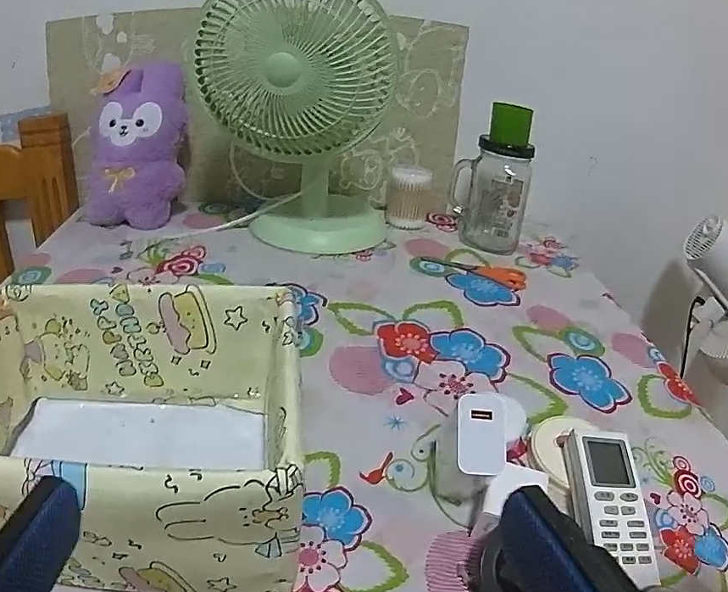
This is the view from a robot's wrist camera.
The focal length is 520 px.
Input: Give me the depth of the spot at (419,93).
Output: 70.0 cm
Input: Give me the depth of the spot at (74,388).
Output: 31.1 cm
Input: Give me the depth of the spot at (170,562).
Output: 19.4 cm
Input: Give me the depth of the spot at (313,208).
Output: 64.0 cm
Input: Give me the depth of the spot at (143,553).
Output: 18.8 cm
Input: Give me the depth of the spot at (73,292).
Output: 28.7 cm
